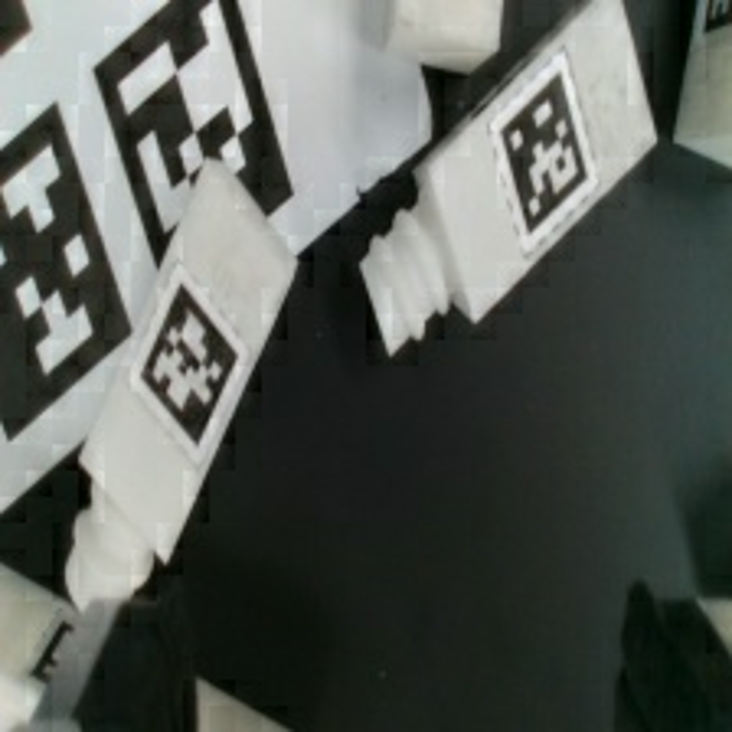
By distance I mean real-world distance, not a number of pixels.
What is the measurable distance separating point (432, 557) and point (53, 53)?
0.529ft

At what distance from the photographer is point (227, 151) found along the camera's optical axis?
0.174 metres

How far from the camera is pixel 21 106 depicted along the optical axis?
167mm

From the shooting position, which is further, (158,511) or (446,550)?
(446,550)

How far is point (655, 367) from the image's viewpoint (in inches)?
7.66

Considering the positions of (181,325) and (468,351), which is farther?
(468,351)

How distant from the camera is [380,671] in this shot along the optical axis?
0.197 meters

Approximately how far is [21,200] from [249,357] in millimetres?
87

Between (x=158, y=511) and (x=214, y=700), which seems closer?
(x=158, y=511)

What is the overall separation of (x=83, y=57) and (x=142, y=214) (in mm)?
33

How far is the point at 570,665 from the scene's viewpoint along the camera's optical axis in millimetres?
204

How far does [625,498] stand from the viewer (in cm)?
19.9

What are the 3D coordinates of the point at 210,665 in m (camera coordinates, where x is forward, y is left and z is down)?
(0.191, 0.059, 0.063)

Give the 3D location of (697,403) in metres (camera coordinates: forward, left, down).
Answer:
(0.197, -0.124, 0.009)

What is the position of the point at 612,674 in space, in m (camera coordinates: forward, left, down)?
(0.206, -0.096, 0.070)

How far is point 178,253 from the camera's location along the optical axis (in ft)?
0.485

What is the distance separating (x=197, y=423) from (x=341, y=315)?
0.054 meters

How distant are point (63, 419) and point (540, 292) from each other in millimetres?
170

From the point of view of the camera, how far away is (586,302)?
190 mm

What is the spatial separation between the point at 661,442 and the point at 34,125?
23.0 cm

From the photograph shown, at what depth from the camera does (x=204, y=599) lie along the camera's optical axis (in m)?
0.189
